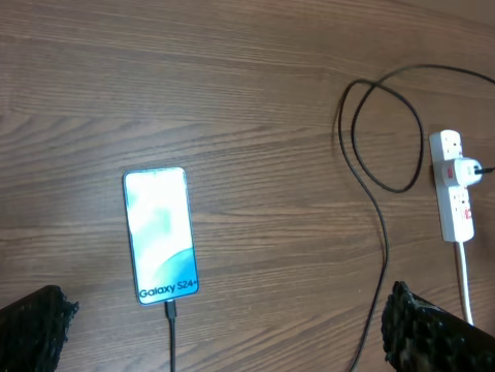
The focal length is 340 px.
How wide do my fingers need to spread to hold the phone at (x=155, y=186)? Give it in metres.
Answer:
around 0.074 metres
